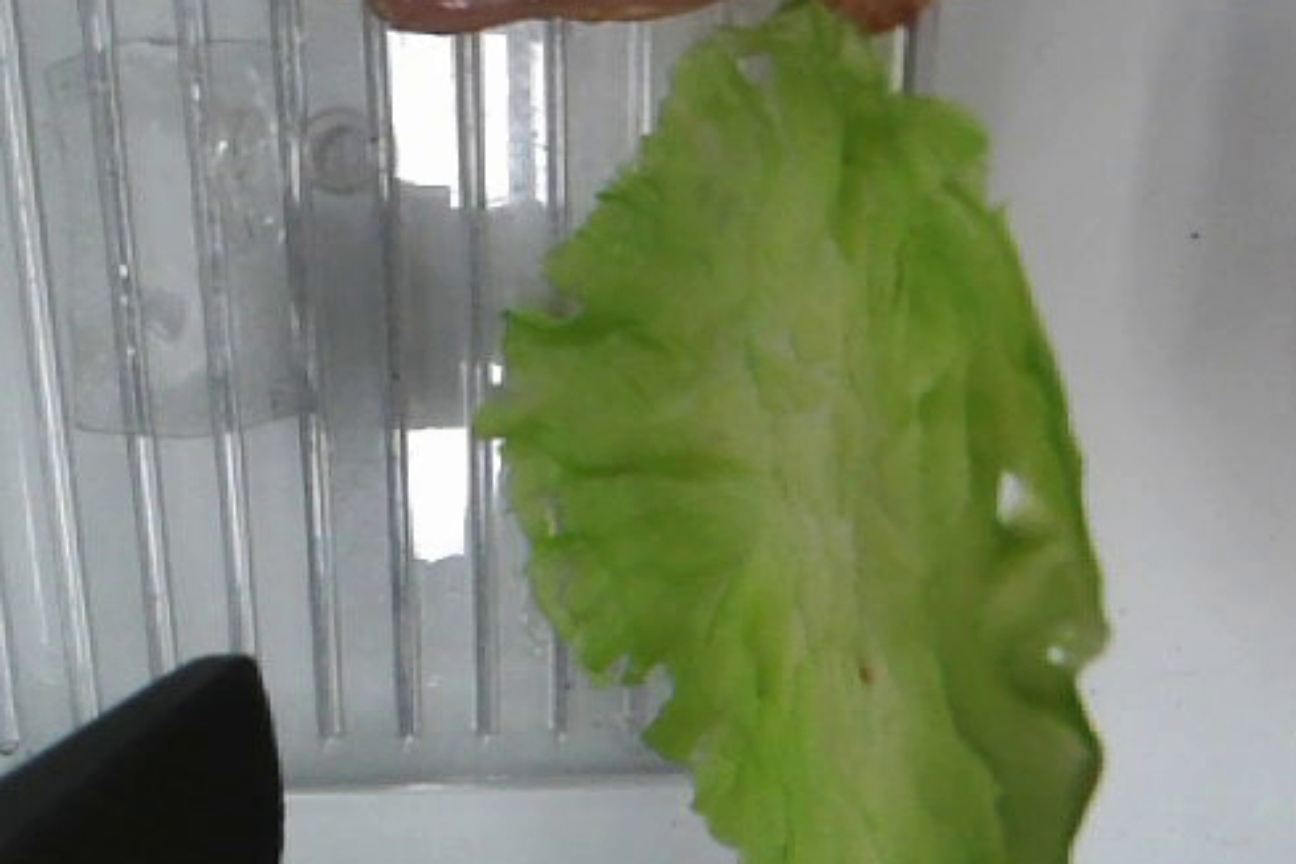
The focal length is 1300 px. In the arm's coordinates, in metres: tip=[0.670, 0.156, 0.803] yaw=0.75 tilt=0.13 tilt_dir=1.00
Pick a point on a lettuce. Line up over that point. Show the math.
Lettuce: pixel (777, 417)
Going straight down, the gripper lands at: (746, 531)
Error right in the image ≈ 0.004 m
Error up in the image ≈ 0.016 m
Image right, in the arm's axes = (cos(yaw), sin(yaw)) = (cos(0.75), sin(0.75)) = (0.732, 0.682)
Image up, in the arm's axes = (-sin(yaw), cos(yaw)) = (-0.682, 0.732)
Move = error right × image right + error up × image up = 0.004 × (0.732, 0.682) + 0.016 × (-0.682, 0.732) = (-0.008, 0.014) m
Target = tip + move = (0.670, 0.156) + (-0.008, 0.014) = (0.662, 0.170) m
Length of the move = √((-0.008)² + 0.014²) = 0.016 m
Lined up before moving (within 0.02 m)? 0.016 < 0.02, so yes
